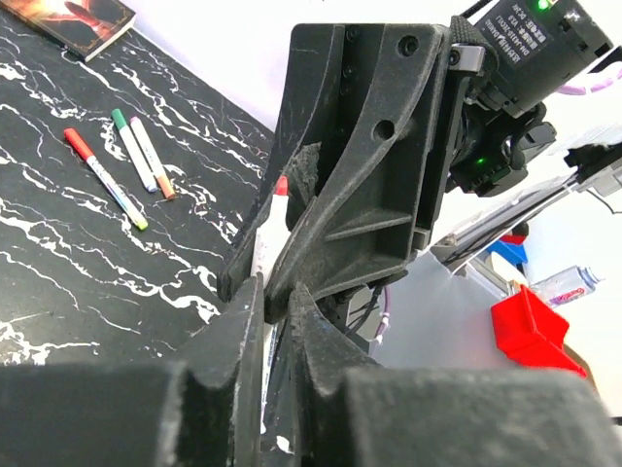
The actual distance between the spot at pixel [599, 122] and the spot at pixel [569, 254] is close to two hundred eighty-two centimetres.
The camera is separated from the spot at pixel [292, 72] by eighteen centimetres.
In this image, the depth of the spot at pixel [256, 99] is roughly seventy-one centimetres.
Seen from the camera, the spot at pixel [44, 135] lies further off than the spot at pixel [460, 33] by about twenty-six centimetres.
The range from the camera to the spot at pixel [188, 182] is fifty-three centimetres.
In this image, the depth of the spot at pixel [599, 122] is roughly thirty-seven centimetres.
